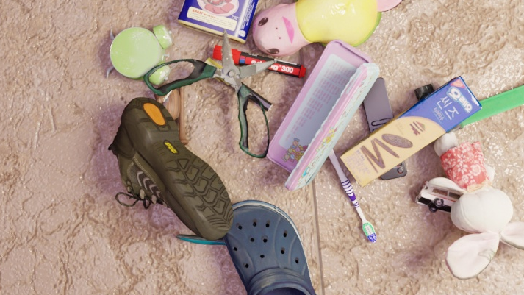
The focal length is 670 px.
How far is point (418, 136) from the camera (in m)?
0.938
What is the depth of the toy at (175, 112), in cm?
103.8
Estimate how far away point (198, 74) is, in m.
1.000
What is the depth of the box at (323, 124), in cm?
95.8
